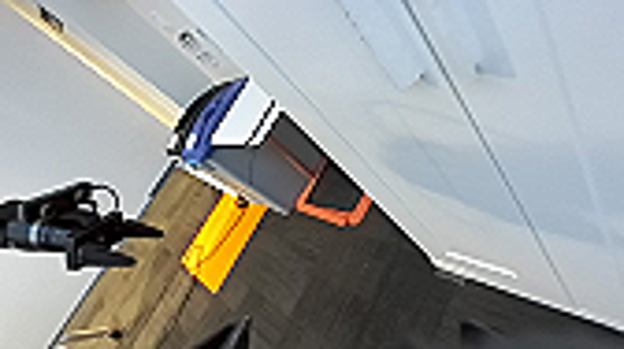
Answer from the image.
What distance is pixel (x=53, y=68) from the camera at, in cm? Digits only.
178.6
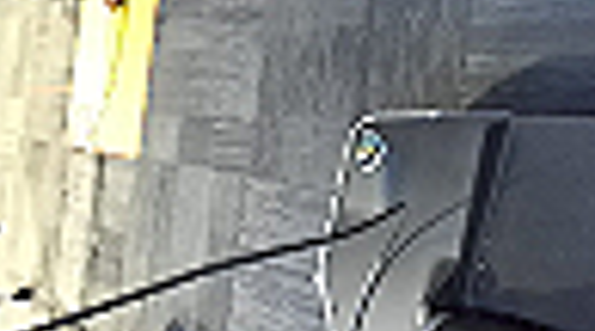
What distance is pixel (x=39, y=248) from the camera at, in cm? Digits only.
248.3
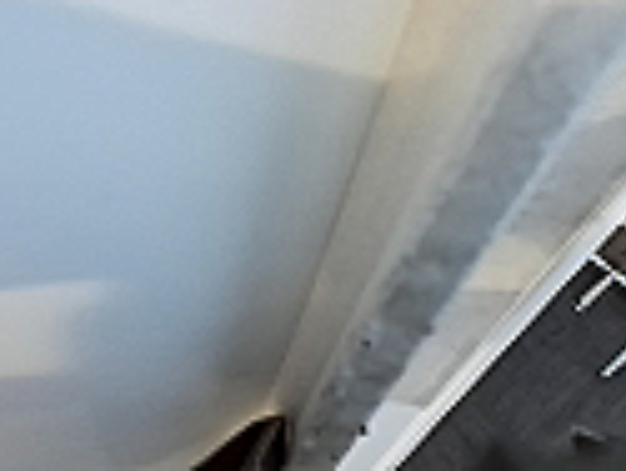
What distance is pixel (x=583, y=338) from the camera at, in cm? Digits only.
159.3
